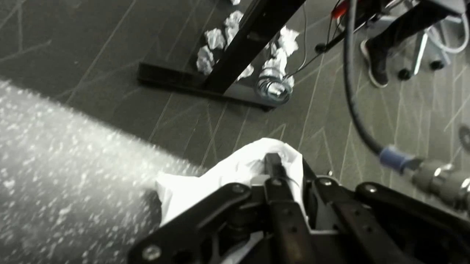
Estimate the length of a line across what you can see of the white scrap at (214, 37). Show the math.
Actual size ≈ 8.5 cm
Edge pixels: (212, 29), (218, 48)
Size in pixels = sqrt((218 - 212)^2 + (48 - 29)^2) = 20 px
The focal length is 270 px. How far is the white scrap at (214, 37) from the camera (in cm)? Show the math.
Depth = focal length * actual size / size in pixels = 270 * 8.5 / 20 = 114.8 cm
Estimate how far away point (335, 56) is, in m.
1.52
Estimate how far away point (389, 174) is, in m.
1.46
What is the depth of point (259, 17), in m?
0.70
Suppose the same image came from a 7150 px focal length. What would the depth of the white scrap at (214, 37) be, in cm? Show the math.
Depth = focal length * actual size / size in pixels = 7150 * 8.5 / 20 = 3038.8 cm
